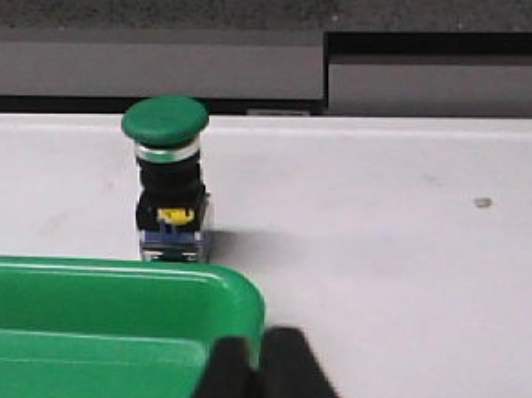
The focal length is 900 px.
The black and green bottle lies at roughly 0.401 meters from the camera.
